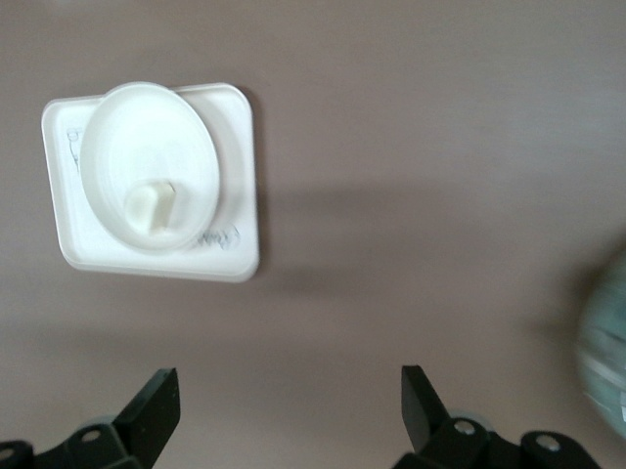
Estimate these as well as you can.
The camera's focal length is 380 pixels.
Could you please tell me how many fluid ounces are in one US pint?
16 US fluid ounces
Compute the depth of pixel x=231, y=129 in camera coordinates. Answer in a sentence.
As far as I can tell, pixel x=231, y=129 is 42.3 centimetres from the camera.
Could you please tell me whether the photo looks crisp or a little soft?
The photo looks a little soft and blurry.
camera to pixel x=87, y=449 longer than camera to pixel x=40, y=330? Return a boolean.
False
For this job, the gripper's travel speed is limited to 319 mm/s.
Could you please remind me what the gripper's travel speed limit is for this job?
The gripper's travel speed limit is 319 mm/s.
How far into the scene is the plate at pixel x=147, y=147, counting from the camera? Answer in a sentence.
The z-distance from the camera to the plate at pixel x=147, y=147 is 46.1 centimetres.
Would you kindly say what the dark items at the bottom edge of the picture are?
Black gripper fingers
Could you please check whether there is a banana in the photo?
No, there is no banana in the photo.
